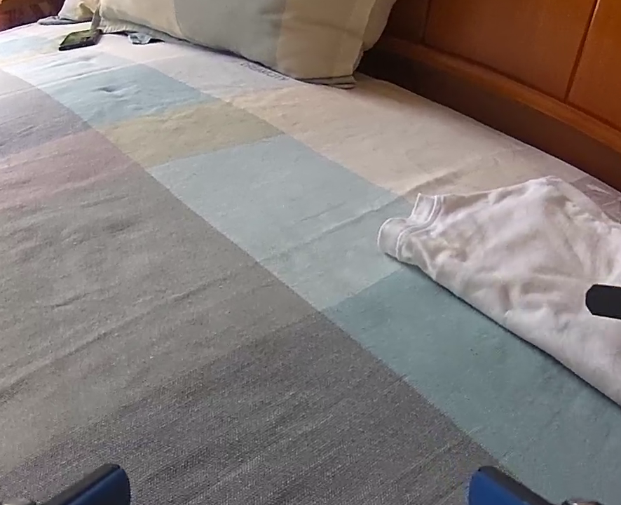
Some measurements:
What's the distance to the spot at (148, 387) from the camera position in inches? Number only.
11

Measure the bedspread located at (139, 267) to the spot at (527, 427), straight line. Measure in inches. Number only.
11

The bedspread located at (139, 267) — depth in inches? Number only.
14

